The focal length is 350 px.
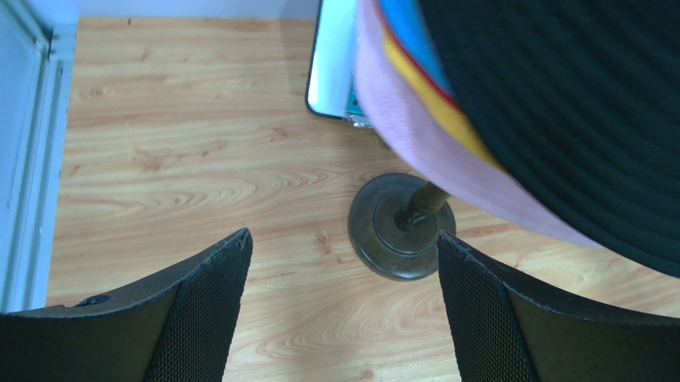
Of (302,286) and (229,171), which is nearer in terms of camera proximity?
(302,286)

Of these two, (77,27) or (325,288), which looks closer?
(325,288)

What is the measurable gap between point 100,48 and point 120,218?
0.29m

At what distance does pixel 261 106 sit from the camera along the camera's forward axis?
0.54m

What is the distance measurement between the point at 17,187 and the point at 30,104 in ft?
0.45

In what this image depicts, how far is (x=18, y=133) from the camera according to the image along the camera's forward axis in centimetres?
49.6

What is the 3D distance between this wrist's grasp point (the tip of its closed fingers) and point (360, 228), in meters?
0.32

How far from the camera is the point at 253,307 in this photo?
0.42m

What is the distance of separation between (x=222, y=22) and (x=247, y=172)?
0.957 feet

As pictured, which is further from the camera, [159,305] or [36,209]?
[36,209]

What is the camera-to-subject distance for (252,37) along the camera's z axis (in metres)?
0.59

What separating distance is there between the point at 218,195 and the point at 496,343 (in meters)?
0.43

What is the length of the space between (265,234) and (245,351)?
0.469ft

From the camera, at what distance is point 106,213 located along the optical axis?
43.2 centimetres

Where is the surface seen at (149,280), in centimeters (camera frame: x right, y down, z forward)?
(-5.2, 2.3, 9.1)

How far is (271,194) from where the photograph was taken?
48.2 cm

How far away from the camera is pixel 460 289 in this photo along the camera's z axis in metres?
0.12

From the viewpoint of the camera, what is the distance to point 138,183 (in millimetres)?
454

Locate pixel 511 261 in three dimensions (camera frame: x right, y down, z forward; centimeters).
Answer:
(24.7, 10.0, 51.0)

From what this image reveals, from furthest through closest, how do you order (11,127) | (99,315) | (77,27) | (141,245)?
(77,27) > (11,127) > (141,245) > (99,315)

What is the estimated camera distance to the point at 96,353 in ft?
0.19

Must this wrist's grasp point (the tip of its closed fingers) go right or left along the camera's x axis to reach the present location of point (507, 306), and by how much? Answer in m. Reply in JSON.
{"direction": "right", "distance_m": 0.041}

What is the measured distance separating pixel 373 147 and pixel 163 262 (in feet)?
1.09

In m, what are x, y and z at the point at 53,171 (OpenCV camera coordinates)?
(-0.388, -0.030, 0.454)

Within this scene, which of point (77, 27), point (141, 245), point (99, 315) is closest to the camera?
point (99, 315)

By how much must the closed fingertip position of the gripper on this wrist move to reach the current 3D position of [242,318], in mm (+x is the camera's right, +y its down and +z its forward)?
(-122, 131, 265)

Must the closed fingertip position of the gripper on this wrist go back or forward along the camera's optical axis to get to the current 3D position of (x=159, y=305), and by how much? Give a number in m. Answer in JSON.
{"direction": "back", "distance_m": 0.072}
